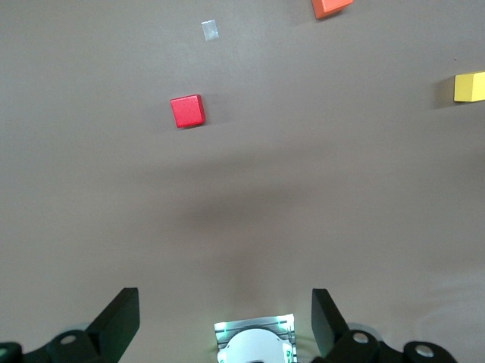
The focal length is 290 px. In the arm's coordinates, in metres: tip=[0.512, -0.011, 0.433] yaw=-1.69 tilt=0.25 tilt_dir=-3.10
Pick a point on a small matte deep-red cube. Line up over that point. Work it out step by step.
Small matte deep-red cube: pixel (187, 107)
Going straight down, the gripper lands at: (229, 143)
Offset right in the picture ≈ -0.070 m
Offset up in the picture ≈ 0.075 m
Picture right, in the arm's axes = (cos(yaw), sin(yaw)) = (cos(-1.69), sin(-1.69)) = (-0.119, -0.993)
Picture up, in the arm's axes = (-sin(yaw), cos(yaw)) = (0.993, -0.119)
Move = offset right * picture right + offset up * picture up = -0.070 * (-0.119, -0.993) + 0.075 * (0.993, -0.119) = (0.083, 0.061) m
Goal = tip + move = (0.512, -0.011) + (0.083, 0.061) = (0.595, 0.050) m
Length of the move = sqrt(0.083^2 + 0.061^2) = 0.103 m
Lined up before the move (within 0.02 m)? 0.103 >= 0.02, so no
